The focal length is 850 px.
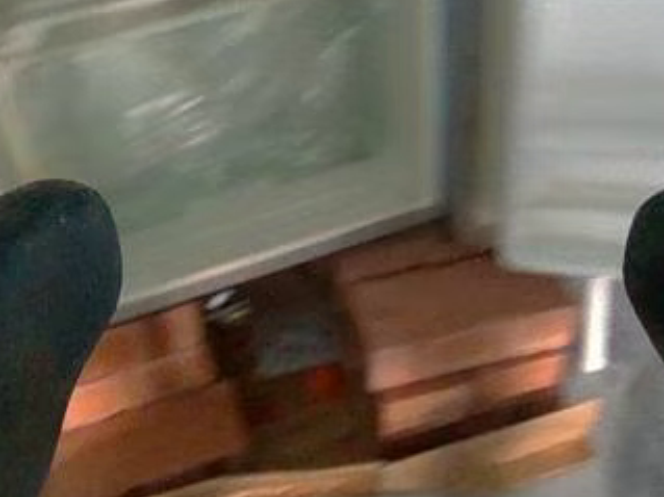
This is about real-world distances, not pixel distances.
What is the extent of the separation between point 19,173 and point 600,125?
0.522 m

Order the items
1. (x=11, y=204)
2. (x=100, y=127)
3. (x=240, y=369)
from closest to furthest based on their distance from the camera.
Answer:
(x=11, y=204)
(x=100, y=127)
(x=240, y=369)

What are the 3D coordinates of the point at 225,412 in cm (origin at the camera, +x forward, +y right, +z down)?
(90.5, -11.1, 17.0)

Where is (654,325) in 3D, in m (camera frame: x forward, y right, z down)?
(0.102, 0.038, 0.009)

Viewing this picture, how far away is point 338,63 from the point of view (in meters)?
0.819

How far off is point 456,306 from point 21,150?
435 mm

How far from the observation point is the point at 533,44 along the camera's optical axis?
58.4cm

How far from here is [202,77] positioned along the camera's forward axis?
2.571ft

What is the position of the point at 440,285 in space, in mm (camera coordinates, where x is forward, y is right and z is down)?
(844, 106, 35)

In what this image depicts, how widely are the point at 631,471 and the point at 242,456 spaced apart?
1.318 ft

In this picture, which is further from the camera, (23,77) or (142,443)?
(142,443)

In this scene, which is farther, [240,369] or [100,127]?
[240,369]

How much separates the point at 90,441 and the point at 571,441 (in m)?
0.493

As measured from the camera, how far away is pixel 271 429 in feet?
3.105

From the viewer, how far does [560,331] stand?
845 mm

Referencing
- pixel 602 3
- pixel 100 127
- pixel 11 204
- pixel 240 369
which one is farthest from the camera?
pixel 240 369

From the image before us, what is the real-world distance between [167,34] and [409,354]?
0.368 m

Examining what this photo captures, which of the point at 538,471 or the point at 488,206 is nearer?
the point at 488,206

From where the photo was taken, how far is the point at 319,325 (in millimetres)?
1019

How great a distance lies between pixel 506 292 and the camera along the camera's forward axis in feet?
2.741

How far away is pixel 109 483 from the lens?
858 millimetres

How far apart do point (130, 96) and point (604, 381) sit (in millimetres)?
607

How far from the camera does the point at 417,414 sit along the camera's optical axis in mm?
856
